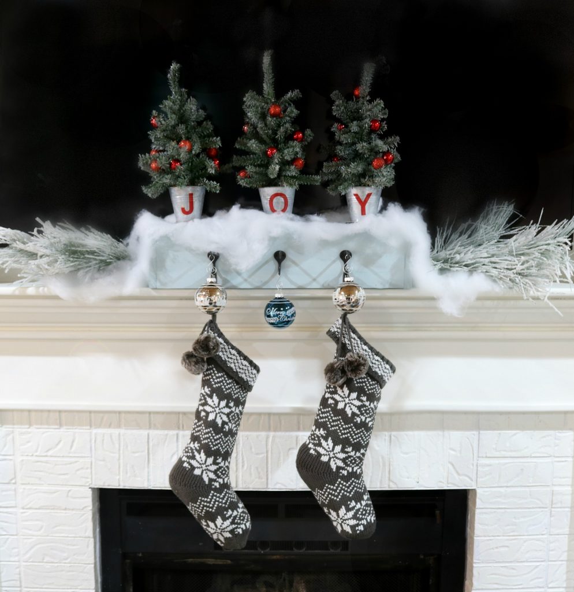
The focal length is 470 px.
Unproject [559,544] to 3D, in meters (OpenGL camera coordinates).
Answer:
(0.67, -0.61, -1.16)

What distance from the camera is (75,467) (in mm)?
1146

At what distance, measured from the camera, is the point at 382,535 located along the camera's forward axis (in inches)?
46.7

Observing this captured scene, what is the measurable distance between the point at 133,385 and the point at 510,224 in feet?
3.13

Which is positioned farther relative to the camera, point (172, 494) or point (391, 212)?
point (172, 494)

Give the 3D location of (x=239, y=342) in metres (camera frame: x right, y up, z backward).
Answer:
(-0.11, -0.11, -1.08)

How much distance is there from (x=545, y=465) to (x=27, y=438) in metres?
1.25

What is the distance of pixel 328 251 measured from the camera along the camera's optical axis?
0.98 meters

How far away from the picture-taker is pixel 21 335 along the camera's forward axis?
1.09m

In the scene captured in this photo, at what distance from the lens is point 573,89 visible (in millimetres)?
1079

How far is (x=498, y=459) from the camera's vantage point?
1133 mm

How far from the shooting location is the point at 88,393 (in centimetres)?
111

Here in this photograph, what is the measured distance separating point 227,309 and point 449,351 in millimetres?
513

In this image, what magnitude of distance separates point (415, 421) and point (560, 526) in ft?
1.46

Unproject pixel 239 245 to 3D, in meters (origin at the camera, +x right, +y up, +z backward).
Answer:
(-0.10, 0.10, -0.96)

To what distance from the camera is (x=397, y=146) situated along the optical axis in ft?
3.60

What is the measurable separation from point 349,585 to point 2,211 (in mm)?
1280

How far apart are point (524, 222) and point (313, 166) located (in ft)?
1.69

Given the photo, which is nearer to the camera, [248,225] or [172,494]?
[248,225]

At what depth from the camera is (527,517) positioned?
115cm
